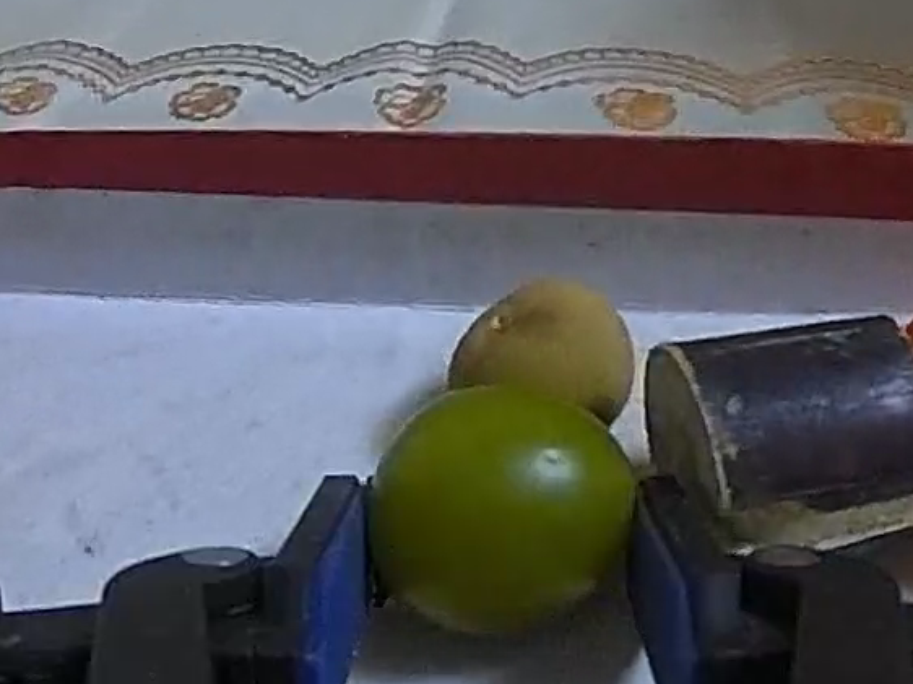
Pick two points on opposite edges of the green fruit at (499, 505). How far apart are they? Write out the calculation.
Physical size ≈ 2.9 cm
Edge pixels: (463, 630), (533, 393)
Size in pixels = √((533 − 463)² + (630 − 393)²) = 247 px
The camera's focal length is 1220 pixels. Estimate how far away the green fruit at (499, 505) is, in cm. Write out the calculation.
Depth = focal length × physical size / size in pixels = 1220 × 2.9 / 247 = 14.3 cm
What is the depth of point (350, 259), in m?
0.219
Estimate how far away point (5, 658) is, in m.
0.087
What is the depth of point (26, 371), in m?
0.214
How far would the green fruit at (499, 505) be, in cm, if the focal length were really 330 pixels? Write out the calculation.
Depth = focal length × physical size / size in pixels = 330 × 2.9 / 247 = 3.9 cm
